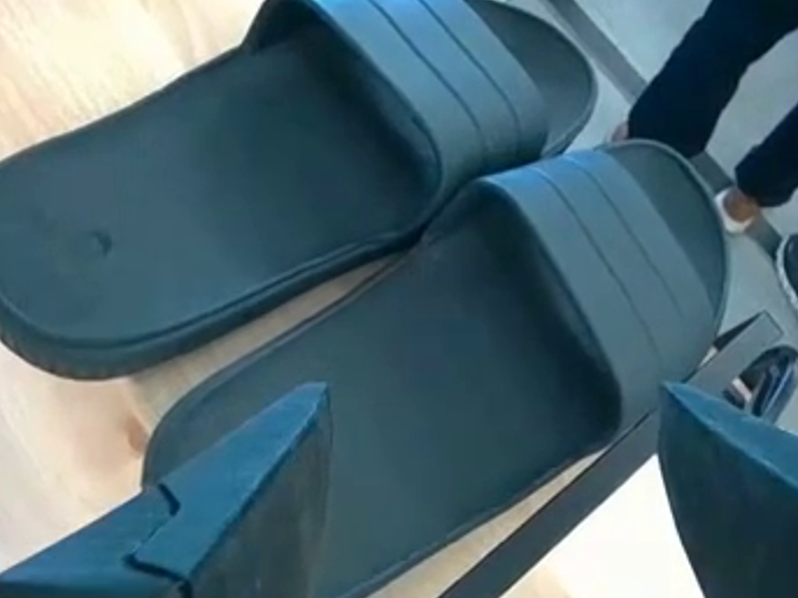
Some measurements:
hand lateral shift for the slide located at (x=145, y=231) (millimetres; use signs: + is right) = -101
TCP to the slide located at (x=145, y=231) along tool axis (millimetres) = 123
